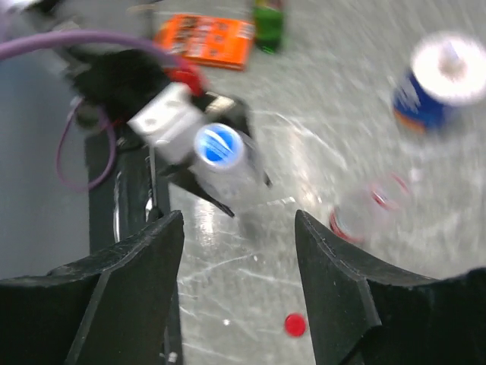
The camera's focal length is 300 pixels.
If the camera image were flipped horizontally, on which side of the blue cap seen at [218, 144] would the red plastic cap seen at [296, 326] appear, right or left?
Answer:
Left.
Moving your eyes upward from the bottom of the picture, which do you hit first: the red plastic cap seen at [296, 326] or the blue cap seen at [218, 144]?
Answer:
The red plastic cap.
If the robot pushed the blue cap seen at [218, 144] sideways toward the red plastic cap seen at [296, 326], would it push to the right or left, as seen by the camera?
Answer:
Right.
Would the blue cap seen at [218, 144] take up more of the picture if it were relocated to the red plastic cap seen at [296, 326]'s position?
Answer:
No.
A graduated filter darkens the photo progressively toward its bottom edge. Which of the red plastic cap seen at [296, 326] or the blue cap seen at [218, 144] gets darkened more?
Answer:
The red plastic cap.
